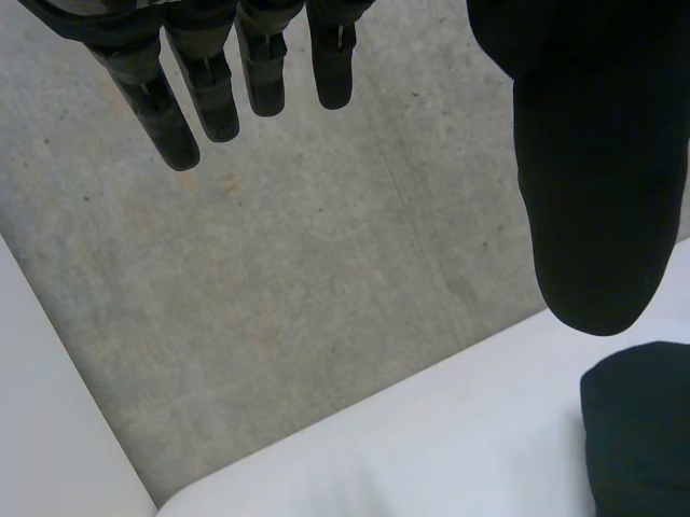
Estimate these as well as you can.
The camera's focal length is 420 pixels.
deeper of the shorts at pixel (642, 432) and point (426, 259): point (426, 259)
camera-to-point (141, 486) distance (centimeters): 64.9
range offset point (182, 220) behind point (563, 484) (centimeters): 19.3
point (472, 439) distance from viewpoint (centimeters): 53.6
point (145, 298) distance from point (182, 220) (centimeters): 13.3
